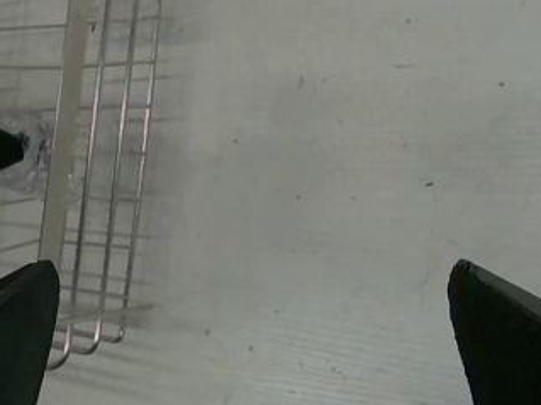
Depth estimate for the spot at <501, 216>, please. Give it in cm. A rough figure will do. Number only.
32
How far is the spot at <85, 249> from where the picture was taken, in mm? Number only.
463
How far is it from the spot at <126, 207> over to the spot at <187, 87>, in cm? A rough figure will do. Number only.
9
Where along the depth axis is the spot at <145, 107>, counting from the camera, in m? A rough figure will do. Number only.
0.45
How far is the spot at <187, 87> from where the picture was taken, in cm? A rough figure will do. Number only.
43
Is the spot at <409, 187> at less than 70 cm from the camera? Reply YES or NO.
YES
